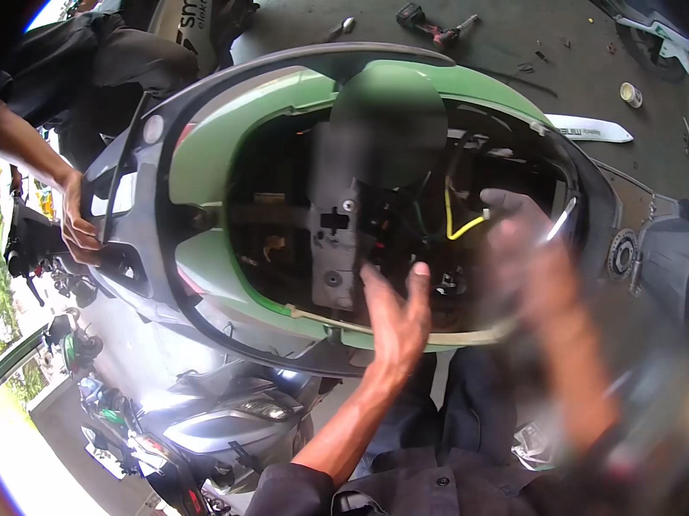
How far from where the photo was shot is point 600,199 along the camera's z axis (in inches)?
12.04

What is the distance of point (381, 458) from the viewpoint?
0.361 m

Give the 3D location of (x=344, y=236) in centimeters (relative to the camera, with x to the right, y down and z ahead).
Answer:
(0.0, -2.3, 28.8)

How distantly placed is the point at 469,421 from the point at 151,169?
63.3 cm

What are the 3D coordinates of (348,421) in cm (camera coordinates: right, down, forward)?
(0.3, 18.7, 26.2)

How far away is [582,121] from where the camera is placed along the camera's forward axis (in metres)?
0.656

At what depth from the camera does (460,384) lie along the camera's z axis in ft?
1.740

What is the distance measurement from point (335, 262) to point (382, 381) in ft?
0.469

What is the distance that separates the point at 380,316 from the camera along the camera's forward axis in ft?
0.889

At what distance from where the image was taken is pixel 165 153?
0.206m

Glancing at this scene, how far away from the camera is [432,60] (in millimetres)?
204

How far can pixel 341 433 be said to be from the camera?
0.258 metres

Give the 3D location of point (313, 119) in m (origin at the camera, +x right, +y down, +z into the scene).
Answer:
(-0.037, -0.157, 0.268)

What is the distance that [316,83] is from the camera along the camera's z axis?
0.254m
